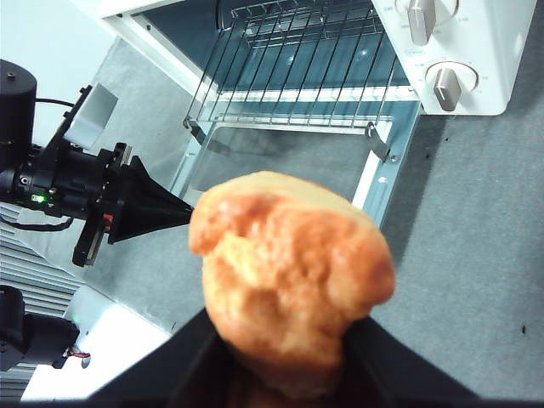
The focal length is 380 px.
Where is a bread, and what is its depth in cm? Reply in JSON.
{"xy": [289, 276], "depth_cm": 7.9}
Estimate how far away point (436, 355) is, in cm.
29.5
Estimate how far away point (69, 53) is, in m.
1.515
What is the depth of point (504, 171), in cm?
31.9
